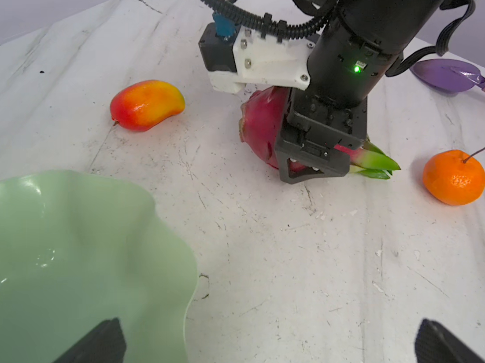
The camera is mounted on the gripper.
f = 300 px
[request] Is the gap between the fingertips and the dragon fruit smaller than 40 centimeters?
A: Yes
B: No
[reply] A
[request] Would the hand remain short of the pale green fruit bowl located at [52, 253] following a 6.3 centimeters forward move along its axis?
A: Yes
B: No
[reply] A
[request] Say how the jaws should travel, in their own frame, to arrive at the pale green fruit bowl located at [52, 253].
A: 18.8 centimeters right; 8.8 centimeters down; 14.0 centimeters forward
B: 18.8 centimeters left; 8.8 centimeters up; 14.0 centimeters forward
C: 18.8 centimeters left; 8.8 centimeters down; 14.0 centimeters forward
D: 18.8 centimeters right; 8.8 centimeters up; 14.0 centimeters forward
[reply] C
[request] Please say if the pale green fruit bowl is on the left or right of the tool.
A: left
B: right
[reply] A
